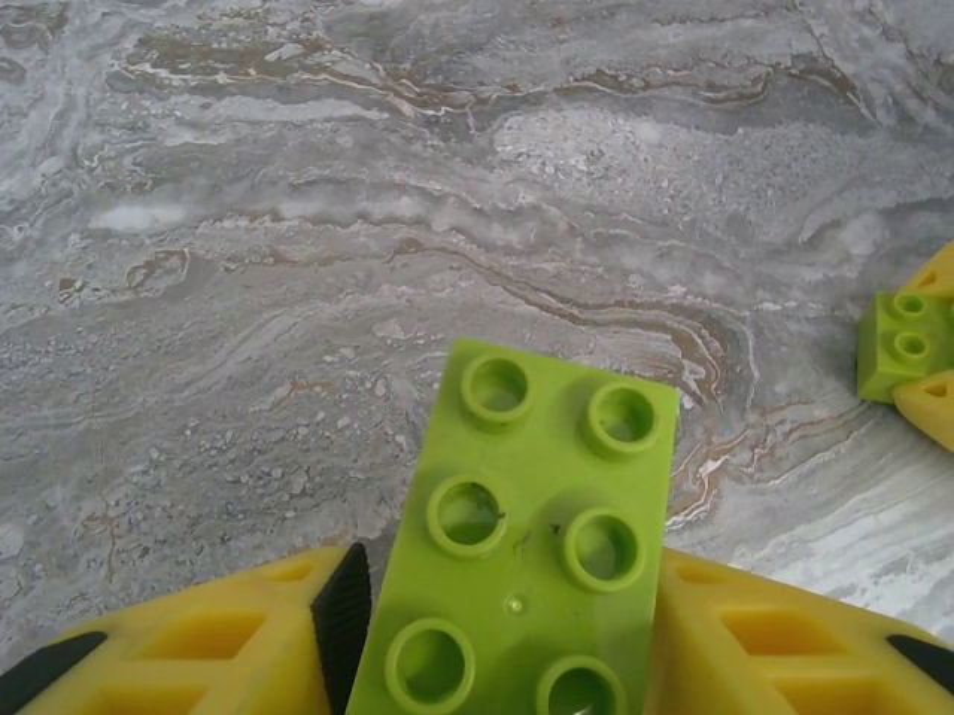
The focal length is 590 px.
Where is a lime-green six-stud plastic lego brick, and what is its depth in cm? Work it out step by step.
Pixel: (517, 599)
Endpoints: (401, 525), (657, 582)
Span in pixels = √((657 − 401)² + (582 − 525)²) = 262 px
Real span ≈ 3.2 cm
Depth = focal length × real span / span in pixels = 590 × 3.2 / 262 = 7.2 cm
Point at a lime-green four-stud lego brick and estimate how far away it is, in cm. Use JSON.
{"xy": [905, 331], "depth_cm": 18.3}
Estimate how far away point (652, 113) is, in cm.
24.5
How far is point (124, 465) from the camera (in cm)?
17.5
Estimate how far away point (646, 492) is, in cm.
7.4
